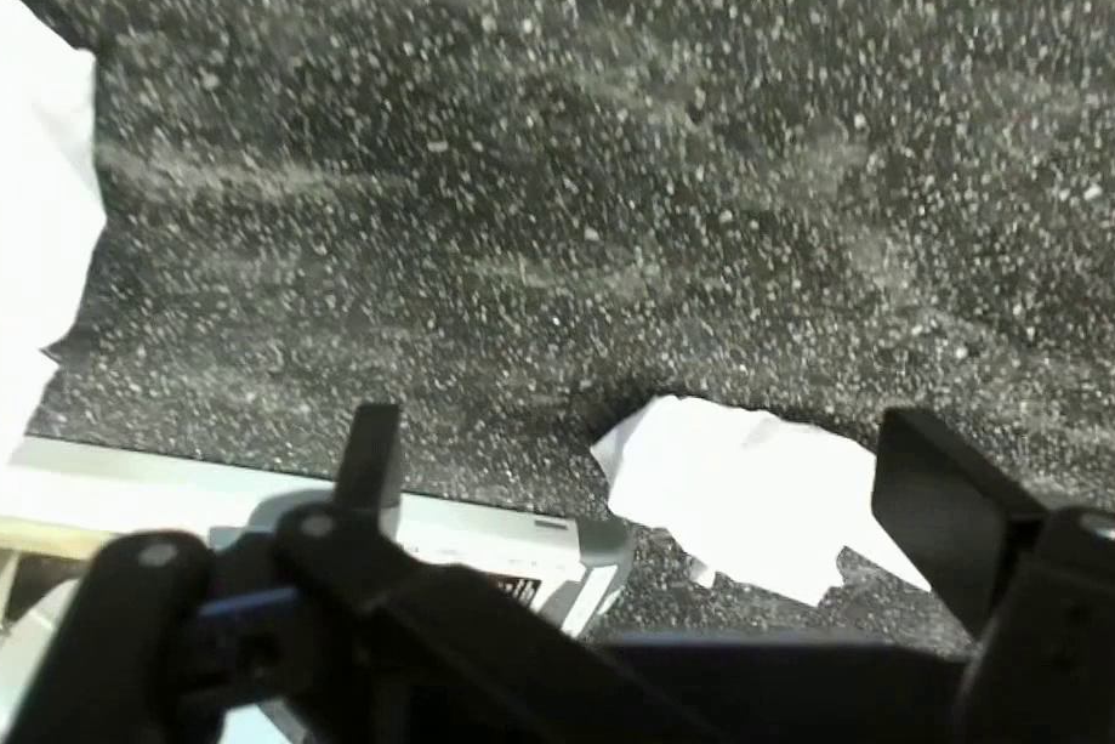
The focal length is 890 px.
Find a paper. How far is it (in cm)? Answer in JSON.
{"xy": [740, 478], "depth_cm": 34.2}
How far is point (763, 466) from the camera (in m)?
0.344
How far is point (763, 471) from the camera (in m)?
0.344
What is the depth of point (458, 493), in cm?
39.4
